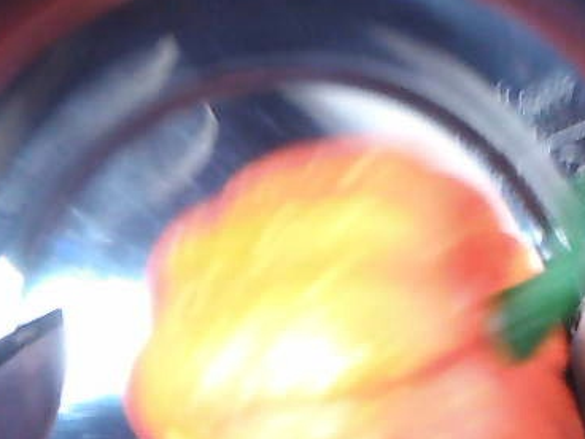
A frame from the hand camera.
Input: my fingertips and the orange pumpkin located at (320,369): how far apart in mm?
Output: 38
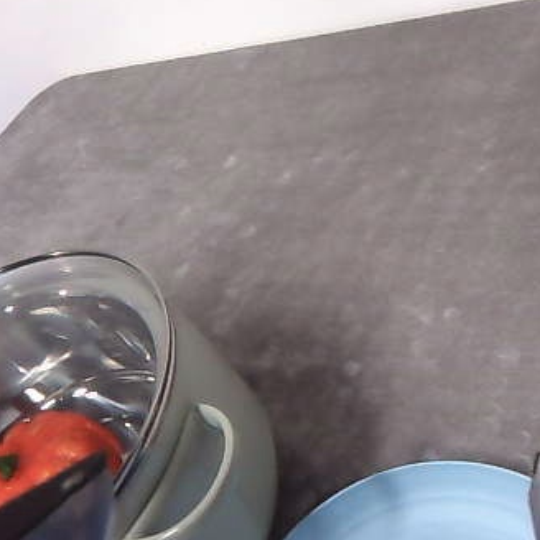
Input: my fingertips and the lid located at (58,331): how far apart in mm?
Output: 354
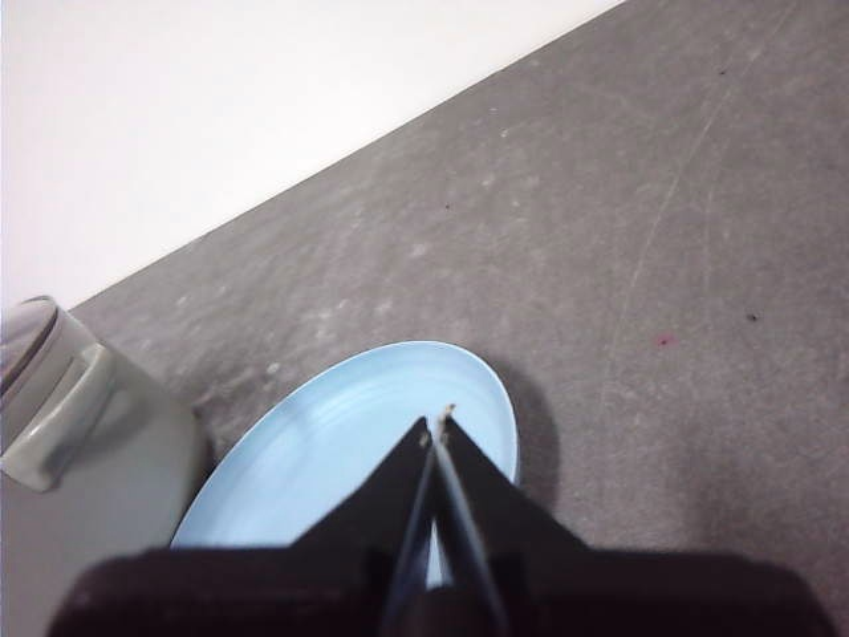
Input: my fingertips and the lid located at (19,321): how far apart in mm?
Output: 358
